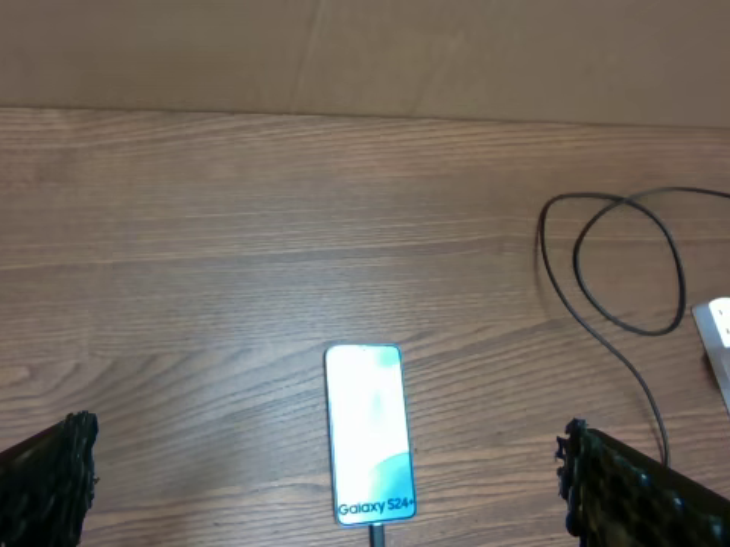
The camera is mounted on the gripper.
Input: Tell me if the spot at pixel (221, 357) is beyond 0.7 meters from the camera. (yes/no)
Output: No
Input: What's the camera depth reading for the spot at pixel (601, 225)?
Output: Roughly 0.629 meters
Input: If I'm looking through this camera, how far away is the spot at pixel (96, 236)?
Output: Roughly 0.445 meters
Input: What's the distance to the spot at pixel (455, 373) from the camera position?
Output: Roughly 0.512 meters
Input: How far is the spot at pixel (455, 373) from the spot at pixel (96, 236)?
Output: Roughly 0.375 meters
Input: What's the range from the camera to the spot at pixel (403, 523)?
Output: Roughly 0.451 meters
Input: Please report the distance between the lens and the spot at pixel (584, 500).
Output: Roughly 0.093 meters
Input: What depth does the camera see the spot at pixel (315, 452) at?
Output: Roughly 0.447 meters
